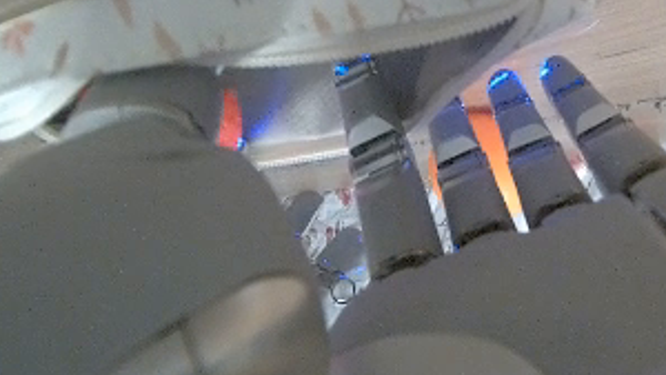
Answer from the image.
How far into the scene is point 205,36, counting from the camera? The camera is 9.0 cm from point 205,36.
Tell me whether point 525,300 is closer to the camera than point 589,149. (Y/N) Y
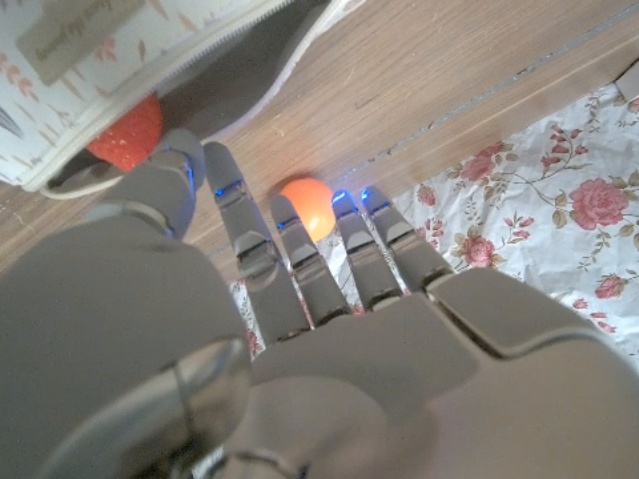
How far into the scene is point 408,189, counting from the camera? The camera is 63.5 cm from point 408,189.
Tell me whether point 507,47 is closer to the camera than point 16,87. (Y/N) N
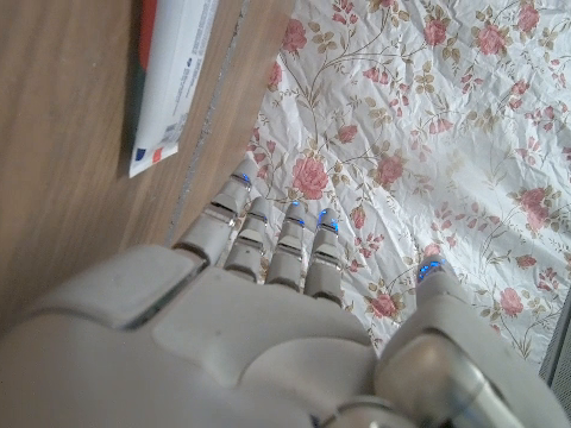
How far into the scene is point 520,220, counting from the camera? The camera is 56.2 cm from point 520,220.
Tell me whether point 375,55 is closer to the camera than point 17,23. (Y/N) N
